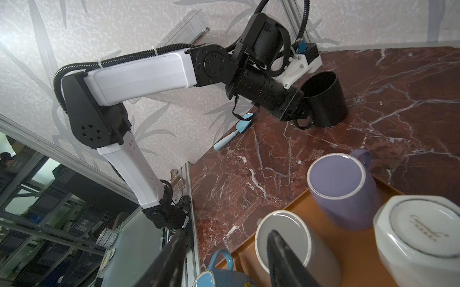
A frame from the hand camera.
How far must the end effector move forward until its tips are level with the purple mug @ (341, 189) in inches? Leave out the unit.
4.3

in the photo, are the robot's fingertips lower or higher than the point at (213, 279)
higher

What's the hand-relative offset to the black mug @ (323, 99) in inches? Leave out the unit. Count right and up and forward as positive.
(+8.7, +0.4, +11.5)

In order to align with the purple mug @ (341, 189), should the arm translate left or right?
right

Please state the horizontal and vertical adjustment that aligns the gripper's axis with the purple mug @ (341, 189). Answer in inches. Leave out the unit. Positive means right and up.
(+6.4, -2.5)

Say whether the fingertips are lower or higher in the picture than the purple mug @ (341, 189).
lower

